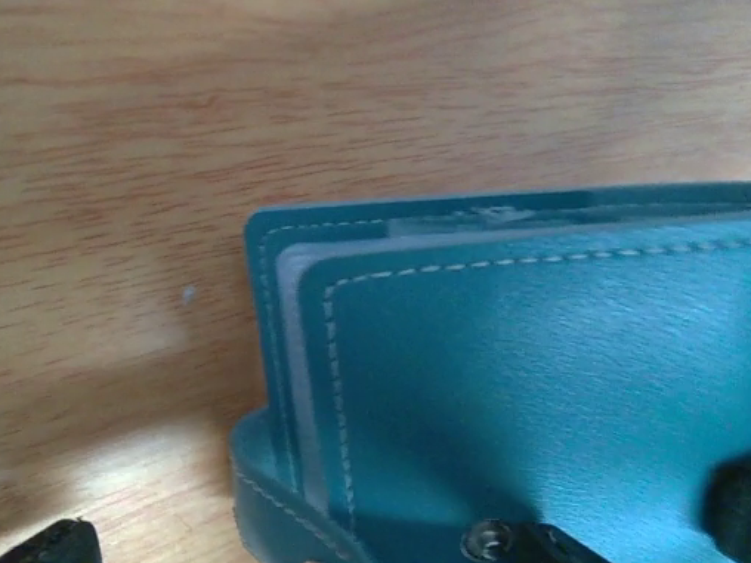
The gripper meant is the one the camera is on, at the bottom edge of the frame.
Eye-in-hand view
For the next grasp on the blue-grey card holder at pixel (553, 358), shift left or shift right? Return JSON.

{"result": "right"}

